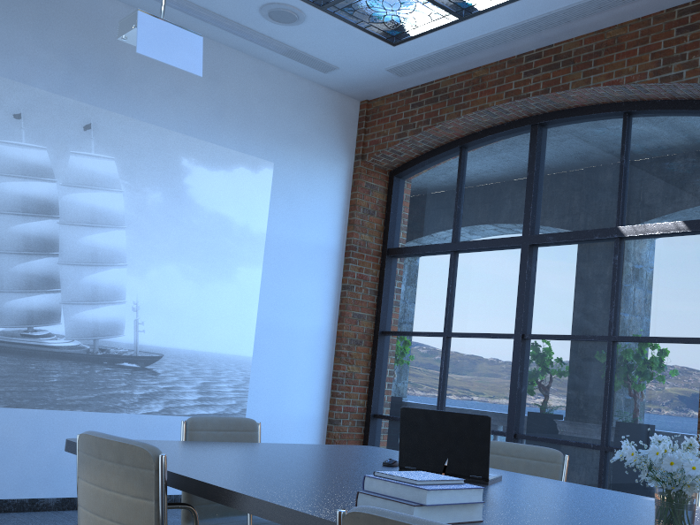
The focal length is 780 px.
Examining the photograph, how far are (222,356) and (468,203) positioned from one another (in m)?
2.66

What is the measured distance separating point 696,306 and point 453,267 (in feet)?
7.82

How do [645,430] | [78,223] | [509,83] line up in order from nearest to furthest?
1. [645,430]
2. [78,223]
3. [509,83]

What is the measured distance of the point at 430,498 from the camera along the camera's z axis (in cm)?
204

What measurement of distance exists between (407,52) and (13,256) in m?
3.55

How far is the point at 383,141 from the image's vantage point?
772cm

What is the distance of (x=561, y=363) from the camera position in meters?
6.22

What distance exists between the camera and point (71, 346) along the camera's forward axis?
604cm

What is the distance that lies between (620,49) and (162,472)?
482cm

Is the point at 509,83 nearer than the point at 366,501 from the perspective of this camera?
No

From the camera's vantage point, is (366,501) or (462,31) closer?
(366,501)

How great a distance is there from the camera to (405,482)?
2123 millimetres

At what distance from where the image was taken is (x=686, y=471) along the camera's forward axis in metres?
2.11

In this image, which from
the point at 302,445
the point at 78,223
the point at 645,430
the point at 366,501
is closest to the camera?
the point at 366,501

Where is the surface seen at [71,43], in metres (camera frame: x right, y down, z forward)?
(-2.12, -1.66, 6.19)

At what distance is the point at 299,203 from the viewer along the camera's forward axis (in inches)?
295

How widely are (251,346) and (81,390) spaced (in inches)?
61.4

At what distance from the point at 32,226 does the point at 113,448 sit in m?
3.84

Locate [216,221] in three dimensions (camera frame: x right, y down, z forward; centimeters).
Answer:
(-116, -35, 692)

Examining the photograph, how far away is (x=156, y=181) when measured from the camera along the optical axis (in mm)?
6576

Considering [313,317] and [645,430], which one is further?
[313,317]

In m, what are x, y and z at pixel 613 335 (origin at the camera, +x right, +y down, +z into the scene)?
(2.02, 0.56, 5.89)

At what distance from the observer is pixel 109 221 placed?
6.30m
